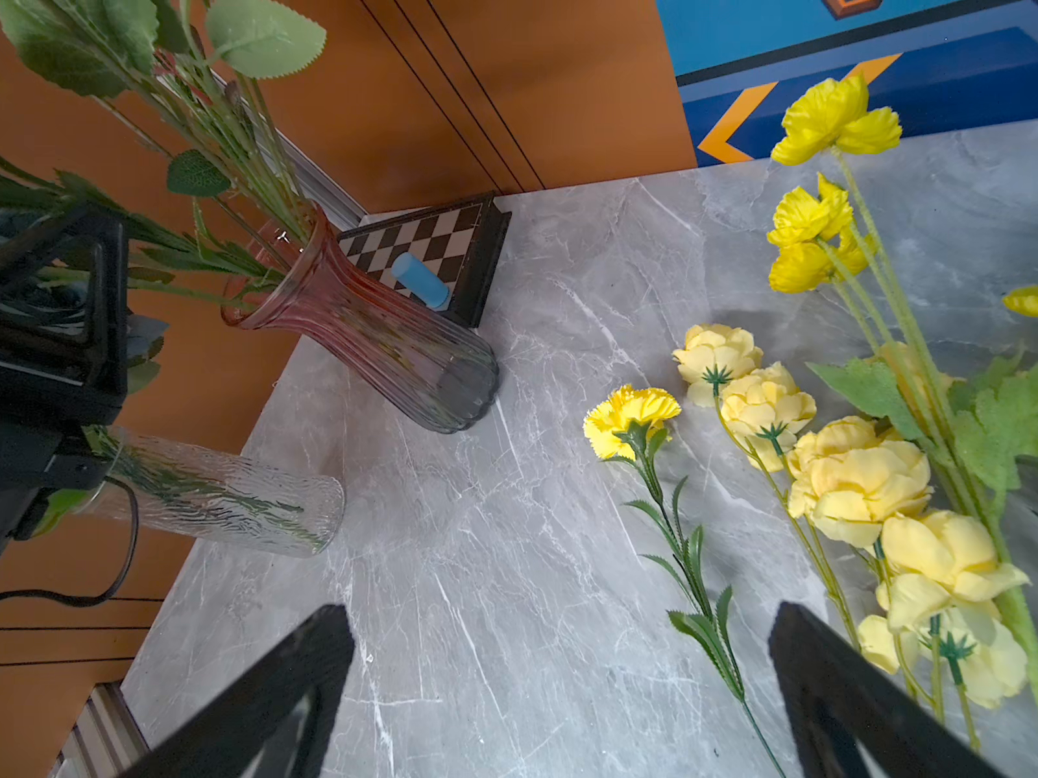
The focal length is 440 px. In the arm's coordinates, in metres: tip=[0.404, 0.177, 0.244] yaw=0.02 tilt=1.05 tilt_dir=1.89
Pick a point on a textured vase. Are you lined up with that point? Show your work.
Textured vase: at (416, 354)
Going straight down, the gripper lands at: (729, 640)
Offset right in the picture ≈ -0.204 m
Offset up in the picture ≈ 0.196 m
Picture right, in the arm's axes = (cos(yaw), sin(yaw)) = (cos(0.02), sin(0.02)) = (1.000, 0.020)
Picture up, in the arm's axes = (-sin(yaw), cos(yaw)) = (-0.020, 1.000)
Move = offset right · picture right + offset up · picture up = -0.204 · (1.000, 0.020) + 0.196 · (-0.020, 1.000) = (-0.208, 0.192) m
Target = tip + move = (0.404, 0.177) + (-0.208, 0.192) = (0.196, 0.369) m
Length of the move = √((-0.208)² + 0.192²) = 0.283 m
Lined up (within 0.02 m)? 0.283 ≥ 0.02, so no
